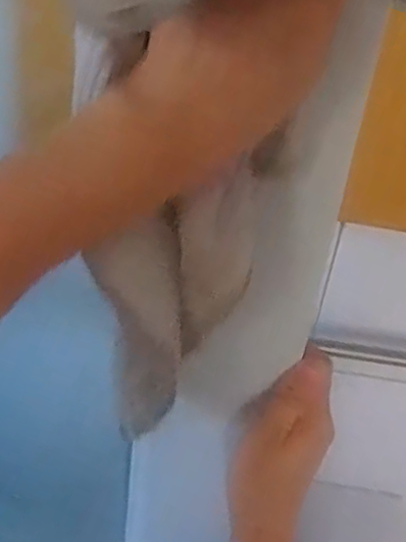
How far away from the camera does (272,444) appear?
40.0 centimetres

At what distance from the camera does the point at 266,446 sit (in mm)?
401

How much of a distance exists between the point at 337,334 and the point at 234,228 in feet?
0.85

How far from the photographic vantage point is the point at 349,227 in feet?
1.63

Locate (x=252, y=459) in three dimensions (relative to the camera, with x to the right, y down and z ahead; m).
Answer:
(0.030, 0.110, 0.402)

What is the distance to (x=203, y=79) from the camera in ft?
0.81

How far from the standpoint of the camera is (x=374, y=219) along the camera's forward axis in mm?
455

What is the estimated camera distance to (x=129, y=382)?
1.288 feet

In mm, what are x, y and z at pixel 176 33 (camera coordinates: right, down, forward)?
(-10, -95, 253)

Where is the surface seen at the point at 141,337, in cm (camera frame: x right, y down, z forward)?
(-3.4, 3.5, 36.7)

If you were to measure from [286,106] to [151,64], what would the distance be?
59 millimetres

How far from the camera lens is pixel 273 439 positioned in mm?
401

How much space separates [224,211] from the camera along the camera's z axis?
0.32 m

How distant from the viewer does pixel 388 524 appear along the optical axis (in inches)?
27.22

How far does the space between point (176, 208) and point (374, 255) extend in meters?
0.24
